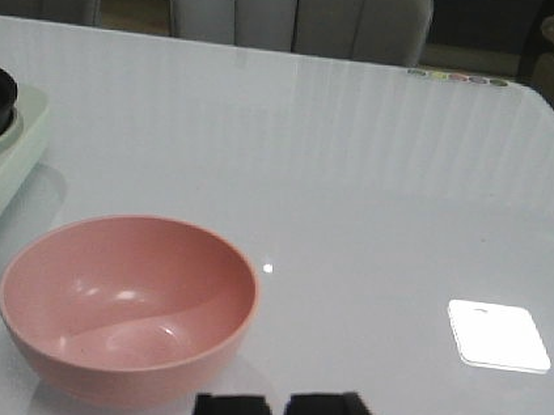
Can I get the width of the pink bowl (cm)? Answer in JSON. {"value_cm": 13.0}
